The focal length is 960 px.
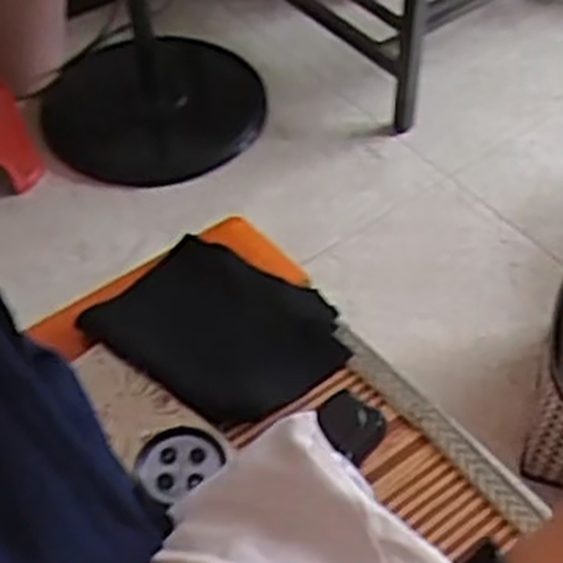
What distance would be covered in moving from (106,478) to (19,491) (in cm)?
5.4

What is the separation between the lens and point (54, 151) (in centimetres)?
178.4

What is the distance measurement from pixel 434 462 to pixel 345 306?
773mm

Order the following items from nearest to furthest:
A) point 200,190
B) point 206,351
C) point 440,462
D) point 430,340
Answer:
point 440,462
point 206,351
point 430,340
point 200,190

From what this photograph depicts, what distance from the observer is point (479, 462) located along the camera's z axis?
0.70 m

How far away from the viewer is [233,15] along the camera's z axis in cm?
211.7

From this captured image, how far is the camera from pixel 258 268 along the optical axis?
84.7cm

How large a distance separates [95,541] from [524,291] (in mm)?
1099

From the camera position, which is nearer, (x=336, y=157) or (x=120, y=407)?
(x=120, y=407)

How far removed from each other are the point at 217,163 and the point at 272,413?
1.09 m

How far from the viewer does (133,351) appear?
77.4 cm

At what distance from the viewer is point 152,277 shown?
2.695ft

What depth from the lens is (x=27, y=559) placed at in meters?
0.46

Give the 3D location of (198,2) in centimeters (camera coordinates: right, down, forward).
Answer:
(-17.8, -60.0, 208.1)

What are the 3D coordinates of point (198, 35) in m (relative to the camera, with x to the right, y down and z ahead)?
(-0.171, -0.508, 2.002)

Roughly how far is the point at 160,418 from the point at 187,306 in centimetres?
11.4

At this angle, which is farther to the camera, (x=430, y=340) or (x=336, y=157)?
(x=336, y=157)

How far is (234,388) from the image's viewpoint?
762 millimetres

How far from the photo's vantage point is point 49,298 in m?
1.48

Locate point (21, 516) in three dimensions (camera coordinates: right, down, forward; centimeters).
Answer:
(-12.6, 11.4, 47.0)

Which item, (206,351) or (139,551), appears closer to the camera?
(139,551)

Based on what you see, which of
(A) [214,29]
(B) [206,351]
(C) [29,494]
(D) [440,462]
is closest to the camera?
(C) [29,494]

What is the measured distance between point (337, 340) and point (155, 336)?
0.15 meters
